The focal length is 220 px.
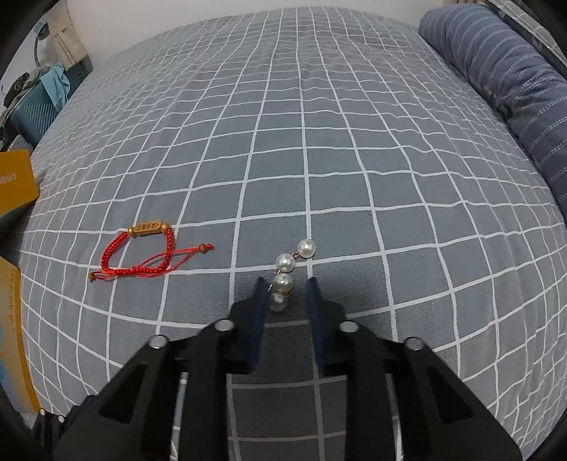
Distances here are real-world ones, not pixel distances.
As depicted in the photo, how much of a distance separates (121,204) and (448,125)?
41.6 centimetres

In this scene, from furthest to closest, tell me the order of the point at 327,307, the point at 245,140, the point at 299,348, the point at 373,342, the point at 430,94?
the point at 430,94, the point at 245,140, the point at 299,348, the point at 327,307, the point at 373,342

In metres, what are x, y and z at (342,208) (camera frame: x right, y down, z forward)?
(0.038, -0.016, 0.152)

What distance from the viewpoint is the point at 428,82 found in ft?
0.973

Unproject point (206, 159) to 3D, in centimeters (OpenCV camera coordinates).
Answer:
(-7.8, -6.8, 18.8)

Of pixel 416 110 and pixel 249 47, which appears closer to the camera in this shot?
pixel 416 110

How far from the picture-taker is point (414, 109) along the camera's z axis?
23.8cm

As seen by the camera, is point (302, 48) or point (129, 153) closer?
point (129, 153)

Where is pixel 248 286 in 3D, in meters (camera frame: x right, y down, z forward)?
(-0.025, 0.034, 0.128)

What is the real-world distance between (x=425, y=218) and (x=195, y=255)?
0.171m

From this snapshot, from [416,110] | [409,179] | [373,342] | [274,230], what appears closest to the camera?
[373,342]

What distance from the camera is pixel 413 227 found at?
0.466ft

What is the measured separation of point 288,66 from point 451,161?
11.84 inches

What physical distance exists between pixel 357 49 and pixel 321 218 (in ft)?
1.602

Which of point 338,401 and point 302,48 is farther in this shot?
point 302,48

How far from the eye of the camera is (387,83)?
0.276 meters

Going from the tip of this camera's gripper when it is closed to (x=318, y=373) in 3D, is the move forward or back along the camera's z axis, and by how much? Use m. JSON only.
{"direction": "back", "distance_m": 0.028}

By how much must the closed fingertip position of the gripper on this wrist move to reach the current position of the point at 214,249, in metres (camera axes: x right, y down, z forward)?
(-0.051, -0.024, 0.011)

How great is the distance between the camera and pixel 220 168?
0.180 meters

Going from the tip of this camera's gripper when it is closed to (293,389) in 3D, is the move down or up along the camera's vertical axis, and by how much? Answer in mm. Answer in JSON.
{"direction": "down", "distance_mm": 50}

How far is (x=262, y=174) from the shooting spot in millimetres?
173

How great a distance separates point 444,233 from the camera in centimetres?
13.8

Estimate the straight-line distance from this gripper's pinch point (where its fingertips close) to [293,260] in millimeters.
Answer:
19

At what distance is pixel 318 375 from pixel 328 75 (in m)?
0.380

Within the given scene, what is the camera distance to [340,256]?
134 millimetres

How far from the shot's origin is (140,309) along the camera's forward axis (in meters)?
0.118

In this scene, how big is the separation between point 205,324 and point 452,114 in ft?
1.371
